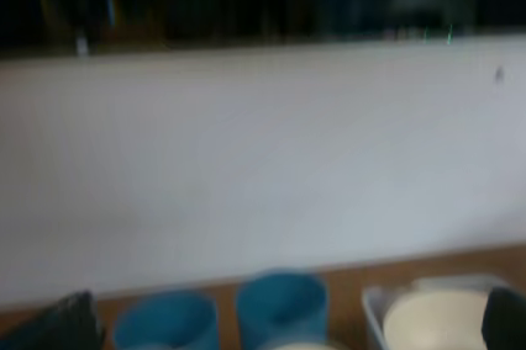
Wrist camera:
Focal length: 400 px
Do you know how far the fingertips are from the container @ [283, 298]? ~13.8 inches
